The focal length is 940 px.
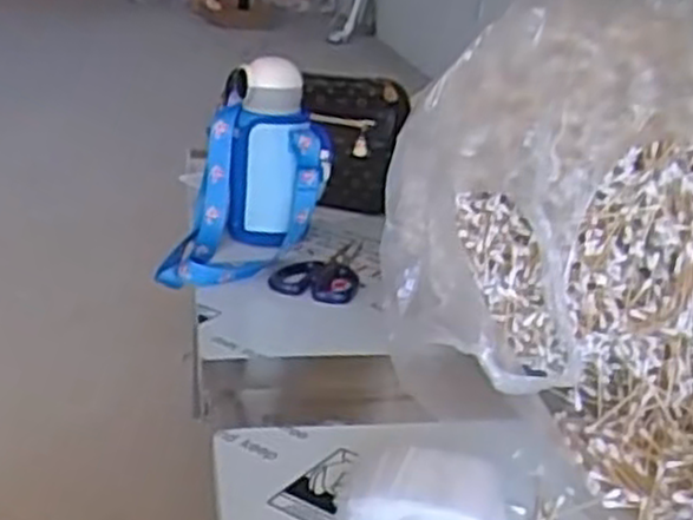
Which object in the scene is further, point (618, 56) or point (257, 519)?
point (618, 56)

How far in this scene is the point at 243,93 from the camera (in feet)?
3.445

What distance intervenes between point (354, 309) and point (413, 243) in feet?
0.583

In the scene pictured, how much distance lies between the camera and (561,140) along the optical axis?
2.469 ft

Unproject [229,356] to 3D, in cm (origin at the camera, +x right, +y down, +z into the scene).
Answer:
(-10.5, 8.7, 85.1)

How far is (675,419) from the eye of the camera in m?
0.727

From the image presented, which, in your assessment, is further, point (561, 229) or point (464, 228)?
point (464, 228)

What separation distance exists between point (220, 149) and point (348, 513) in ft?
1.834

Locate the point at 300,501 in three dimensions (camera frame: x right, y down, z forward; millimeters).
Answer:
(-31, 165, 642)

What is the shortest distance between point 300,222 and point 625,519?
55.3cm

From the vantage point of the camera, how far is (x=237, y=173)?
1.064m

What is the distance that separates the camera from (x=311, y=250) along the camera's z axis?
1.063 m

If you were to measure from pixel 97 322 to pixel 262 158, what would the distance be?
42.67 inches

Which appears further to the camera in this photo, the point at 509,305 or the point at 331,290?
the point at 331,290

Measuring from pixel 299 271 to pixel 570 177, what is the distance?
361 mm

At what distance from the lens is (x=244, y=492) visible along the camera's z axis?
65.5cm

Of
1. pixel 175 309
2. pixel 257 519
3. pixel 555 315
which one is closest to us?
pixel 257 519

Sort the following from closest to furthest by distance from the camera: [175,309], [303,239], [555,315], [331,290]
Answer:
[555,315]
[331,290]
[303,239]
[175,309]

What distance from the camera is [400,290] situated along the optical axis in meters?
0.794

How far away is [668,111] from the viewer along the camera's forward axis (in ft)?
2.443

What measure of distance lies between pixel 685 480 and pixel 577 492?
7.5cm

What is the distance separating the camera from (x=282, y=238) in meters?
1.085

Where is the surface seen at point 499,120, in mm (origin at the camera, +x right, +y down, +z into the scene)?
(133, -121, 814)
